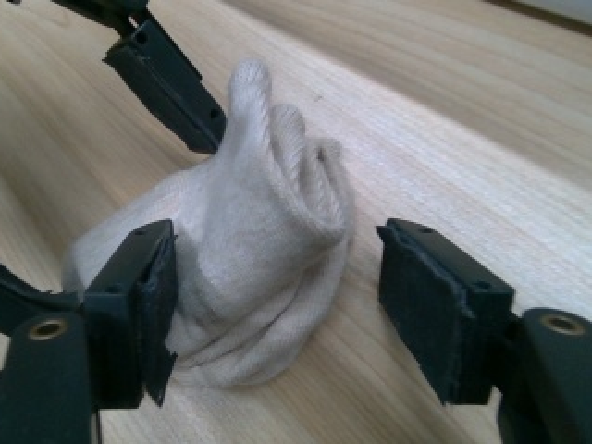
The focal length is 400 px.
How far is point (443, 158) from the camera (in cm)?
11.8
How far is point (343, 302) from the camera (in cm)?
11.0
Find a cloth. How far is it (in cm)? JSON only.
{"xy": [258, 206], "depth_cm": 7.4}
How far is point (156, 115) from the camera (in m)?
0.124
